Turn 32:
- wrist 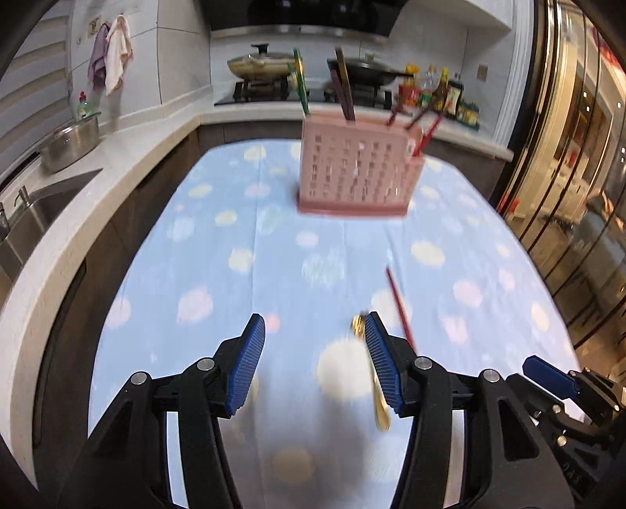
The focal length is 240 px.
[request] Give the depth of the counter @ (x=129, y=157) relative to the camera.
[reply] About 0.379 m.
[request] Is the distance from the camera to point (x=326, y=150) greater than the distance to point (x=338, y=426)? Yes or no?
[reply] Yes.
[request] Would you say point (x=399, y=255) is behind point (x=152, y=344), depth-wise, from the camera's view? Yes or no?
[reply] Yes.
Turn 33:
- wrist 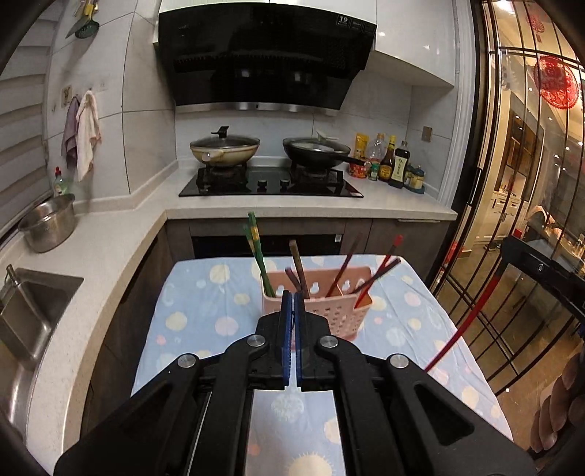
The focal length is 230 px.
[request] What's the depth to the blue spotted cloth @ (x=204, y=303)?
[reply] About 0.442 m.
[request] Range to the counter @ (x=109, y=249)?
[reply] About 0.455 m.
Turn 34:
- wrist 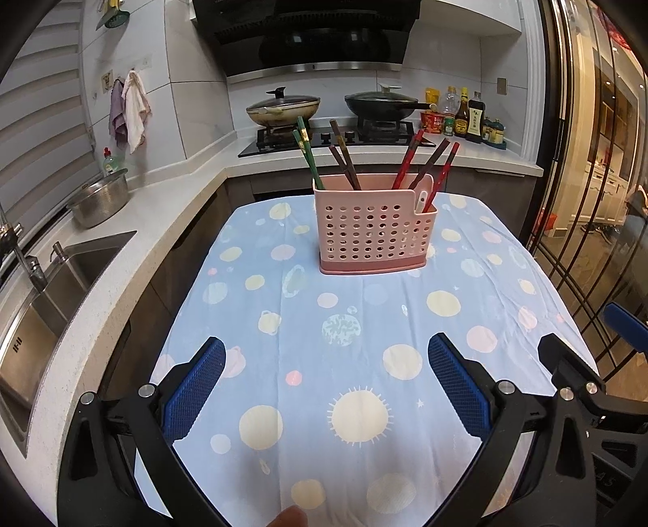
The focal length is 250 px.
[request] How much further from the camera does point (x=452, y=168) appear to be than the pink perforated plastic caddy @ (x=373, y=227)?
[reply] About 0.430 m.
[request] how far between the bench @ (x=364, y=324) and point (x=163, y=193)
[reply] About 0.708 m.
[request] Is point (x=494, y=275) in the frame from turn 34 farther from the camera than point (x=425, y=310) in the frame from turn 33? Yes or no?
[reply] No.
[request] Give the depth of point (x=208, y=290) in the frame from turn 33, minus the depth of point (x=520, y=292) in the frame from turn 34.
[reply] 0.140 m.
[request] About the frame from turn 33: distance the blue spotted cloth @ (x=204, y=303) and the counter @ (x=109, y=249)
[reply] About 0.325 m.
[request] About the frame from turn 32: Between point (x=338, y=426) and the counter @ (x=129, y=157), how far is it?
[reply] About 0.593 m.
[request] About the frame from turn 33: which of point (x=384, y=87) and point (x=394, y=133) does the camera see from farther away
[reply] Point (x=394, y=133).
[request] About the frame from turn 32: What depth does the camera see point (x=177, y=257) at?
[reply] About 0.275 m.
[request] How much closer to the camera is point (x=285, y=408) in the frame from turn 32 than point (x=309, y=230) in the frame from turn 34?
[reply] 0.330 m.
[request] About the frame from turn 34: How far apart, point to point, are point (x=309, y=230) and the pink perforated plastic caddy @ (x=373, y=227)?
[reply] About 0.185 m.
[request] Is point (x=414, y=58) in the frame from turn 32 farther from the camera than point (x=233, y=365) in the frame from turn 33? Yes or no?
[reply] Yes.
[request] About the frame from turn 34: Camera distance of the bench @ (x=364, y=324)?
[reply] About 0.325 m.
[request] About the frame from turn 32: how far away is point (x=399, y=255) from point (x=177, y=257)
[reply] About 0.295 m.
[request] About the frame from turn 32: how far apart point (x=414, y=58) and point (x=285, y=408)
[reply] About 1.560 m.
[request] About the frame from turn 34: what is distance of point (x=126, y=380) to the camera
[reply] About 0.285 m.
